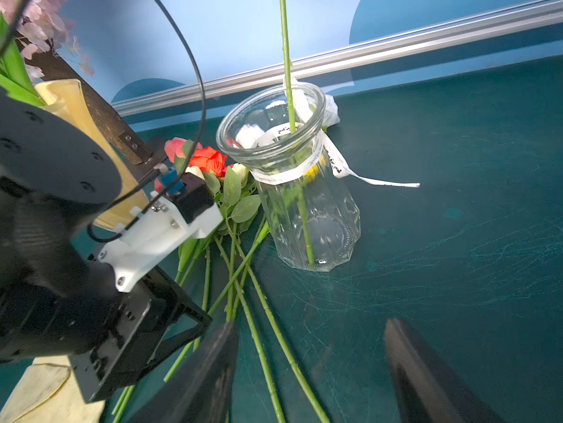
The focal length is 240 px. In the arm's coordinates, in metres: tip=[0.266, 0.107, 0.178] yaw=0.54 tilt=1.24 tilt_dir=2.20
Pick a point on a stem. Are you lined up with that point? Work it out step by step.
Stem: at (302, 380)
Spot straight below the gripper: (357, 399)
Gap right in the image: about -0.051 m
Gap up in the image: about 0.014 m
Image right, in the arm's axes = (cos(yaw), sin(yaw)) = (cos(0.54), sin(0.54)) = (0.858, 0.514)
Image up, in the arm's axes = (-sin(yaw), cos(yaw)) = (-0.514, 0.858)
Move = gap right * image right + gap up * image up = -0.051 * (0.858, 0.514) + 0.014 * (-0.514, 0.858) = (-0.051, -0.014) m
Goal = tip + move = (0.266, 0.107) + (-0.051, -0.014) = (0.215, 0.093) m
Length of the move = sqrt((-0.051)^2 + (-0.014)^2) = 0.053 m
Lined up (within 0.02 m)? 0.053 >= 0.02, so no
